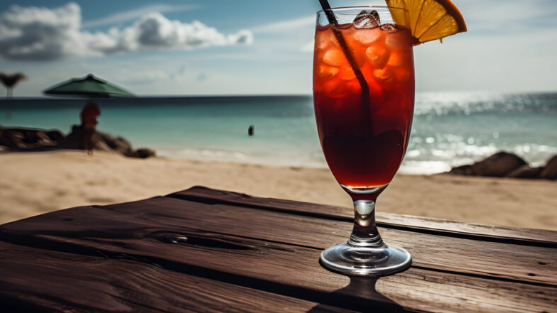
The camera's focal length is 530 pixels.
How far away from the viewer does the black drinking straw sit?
~0.402 meters
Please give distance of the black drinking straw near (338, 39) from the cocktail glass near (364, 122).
~0.067 meters
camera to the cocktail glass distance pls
~0.389 meters
